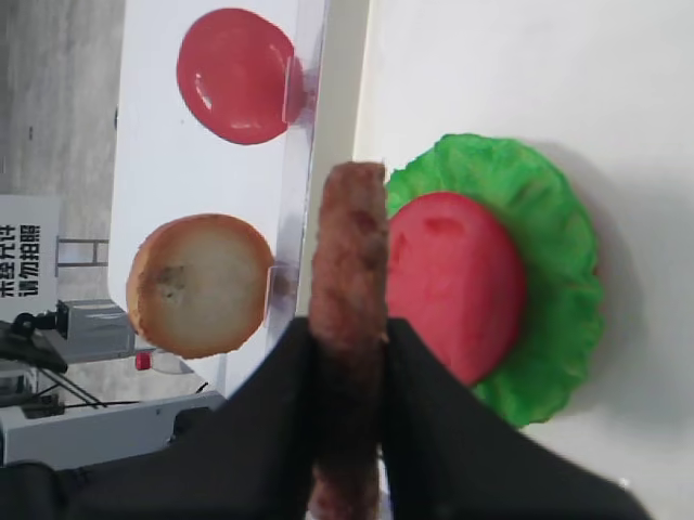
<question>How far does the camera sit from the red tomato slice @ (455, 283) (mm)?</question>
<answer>~210 millimetres</answer>
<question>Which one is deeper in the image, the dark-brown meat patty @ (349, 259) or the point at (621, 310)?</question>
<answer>the point at (621, 310)</answer>
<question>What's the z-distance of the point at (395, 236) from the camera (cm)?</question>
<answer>~24.0 centimetres</answer>
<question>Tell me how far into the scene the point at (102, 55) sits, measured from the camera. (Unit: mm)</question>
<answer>~4298 millimetres</answer>
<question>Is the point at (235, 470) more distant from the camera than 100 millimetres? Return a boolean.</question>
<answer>false</answer>
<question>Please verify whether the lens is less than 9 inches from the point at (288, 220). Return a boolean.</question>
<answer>false</answer>
